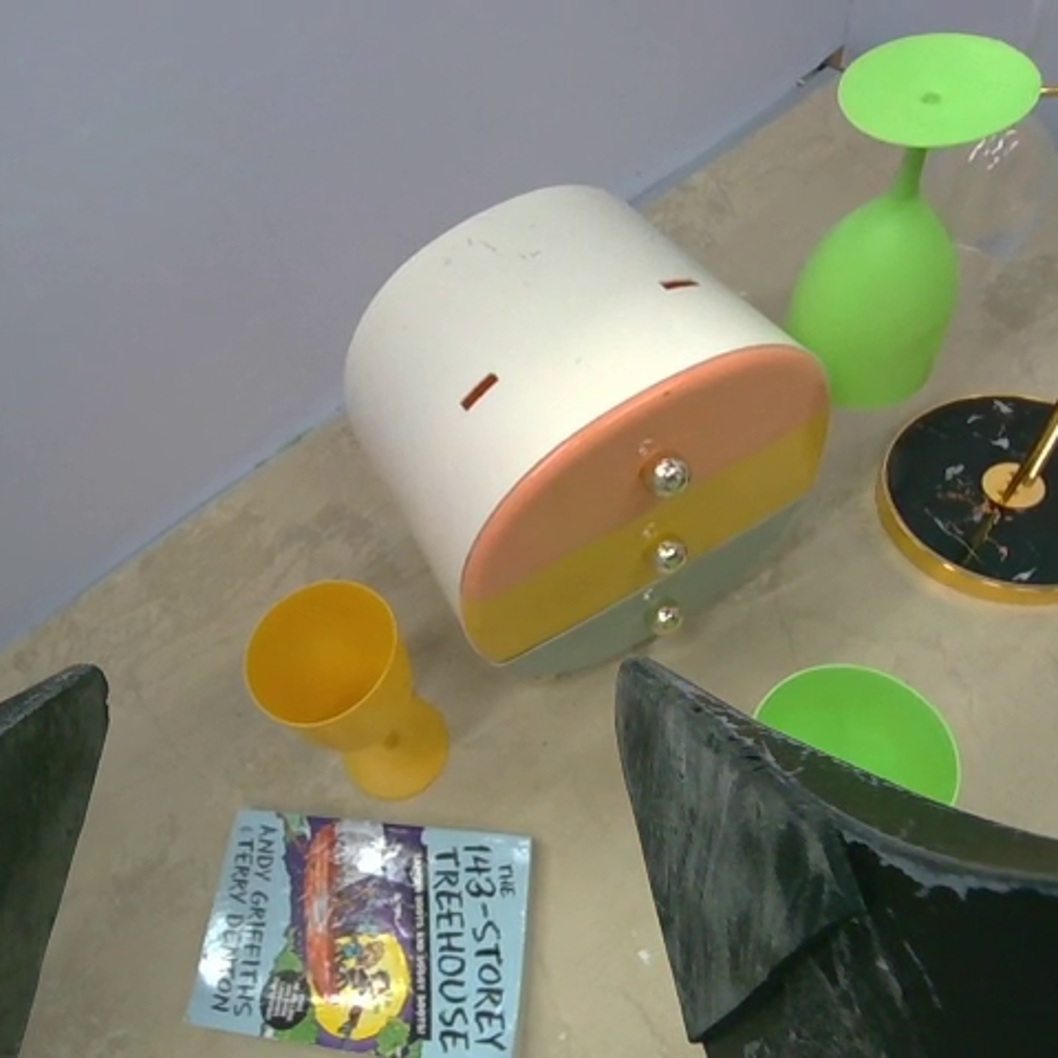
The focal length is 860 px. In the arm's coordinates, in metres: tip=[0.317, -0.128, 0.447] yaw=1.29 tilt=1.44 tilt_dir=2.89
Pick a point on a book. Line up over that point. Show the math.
Book: pixel (373, 937)
Going straight down, the gripper lands at: (566, 986)
Gap right in the picture ~ -0.111 m
Gap up in the picture ~ 0.027 m
Picture right, in the arm's axes = (cos(yaw), sin(yaw)) = (cos(1.29), sin(1.29)) = (0.277, 0.961)
Picture up, in the arm's axes = (-sin(yaw), cos(yaw)) = (-0.961, 0.277)
Move = gap right * picture right + gap up * picture up = -0.111 * (0.277, 0.961) + 0.027 * (-0.961, 0.277) = (-0.057, -0.099) m
Target = tip + move = (0.317, -0.128) + (-0.057, -0.099) = (0.260, -0.227) m
Distance to move = sqrt((-0.057)**2 + (-0.099)**2) = 0.114 m
Lined up already (within 0.02 m)? 0.114 >= 0.02, so no
